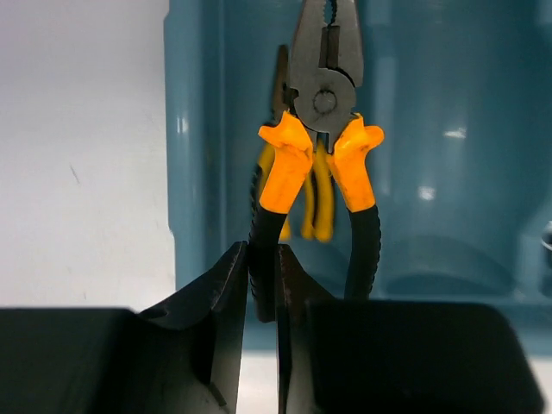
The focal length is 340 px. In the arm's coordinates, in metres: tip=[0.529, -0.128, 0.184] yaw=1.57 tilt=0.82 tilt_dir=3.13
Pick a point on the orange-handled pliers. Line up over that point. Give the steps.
Orange-handled pliers: pixel (324, 95)
Going straight down, the gripper lands at: (260, 250)
Gap right in the image ≈ 0.024 m
Gap up in the image ≈ 0.060 m
Image right, in the arm's axes = (cos(yaw), sin(yaw)) = (cos(1.57), sin(1.57)) = (0.001, 1.000)
Image up, in the arm's axes = (-sin(yaw), cos(yaw)) = (-1.000, 0.001)
Move = gap right · image right + gap up · image up = 0.024 · (0.001, 1.000) + 0.060 · (-1.000, 0.001) = (-0.060, 0.024) m
Target = tip + move = (0.529, -0.128) + (-0.060, 0.024) = (0.469, -0.104) m
Length of the move = √((-0.060)² + 0.024²) = 0.065 m
Lined up to begin with (within 0.02 m)? 0.065 ≥ 0.02, so no
